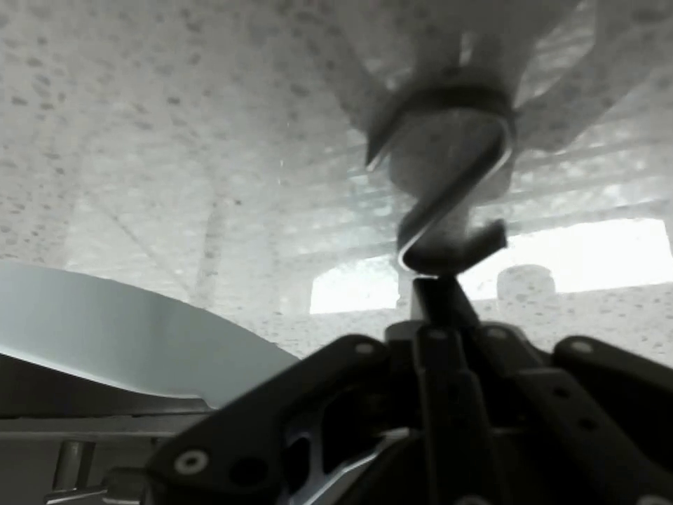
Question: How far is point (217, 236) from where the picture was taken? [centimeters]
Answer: 15.3 cm.

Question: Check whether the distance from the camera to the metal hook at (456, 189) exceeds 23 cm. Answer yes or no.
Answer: No.

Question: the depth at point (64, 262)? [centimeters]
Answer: 17.8 cm.

